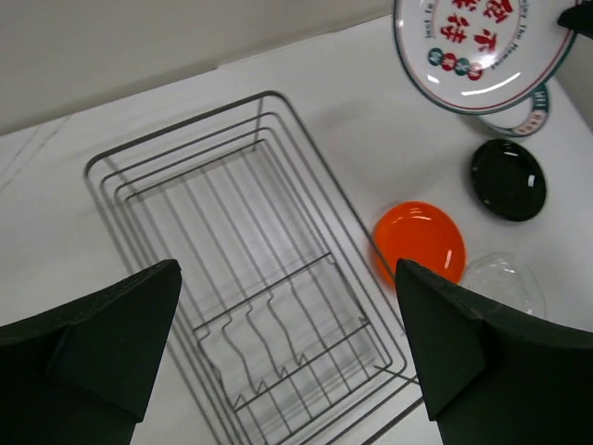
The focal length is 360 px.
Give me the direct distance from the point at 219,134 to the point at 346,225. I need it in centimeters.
A straight line from the point at 219,134 to the point at 346,225 would be 23.4 centimeters long.
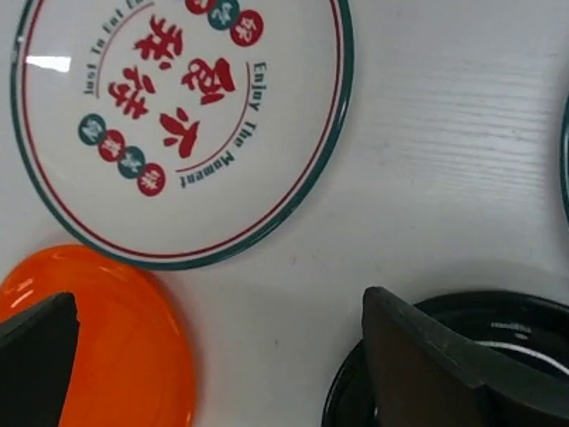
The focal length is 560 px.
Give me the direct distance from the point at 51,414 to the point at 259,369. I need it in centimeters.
A straight line from the point at 51,414 to the point at 259,369 would be 17.6 centimeters long.
